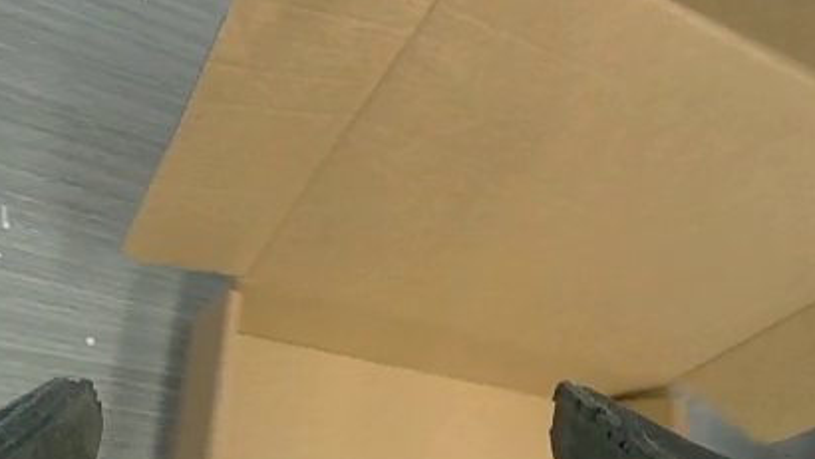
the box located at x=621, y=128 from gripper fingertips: 16.6 cm
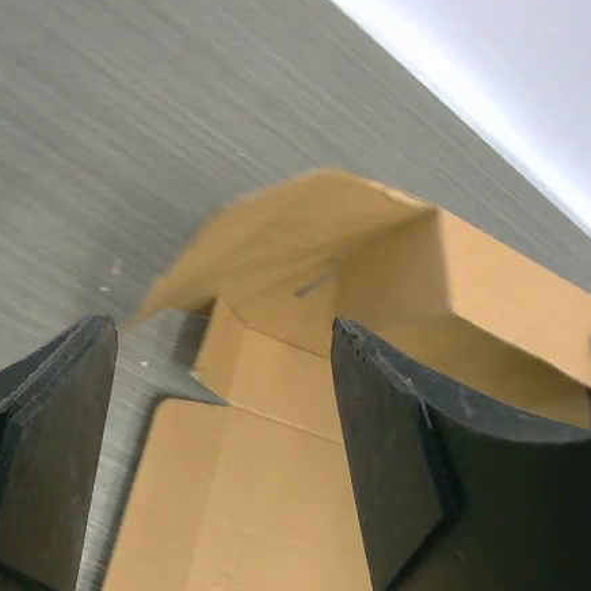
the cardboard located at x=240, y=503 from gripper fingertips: 24.5 cm
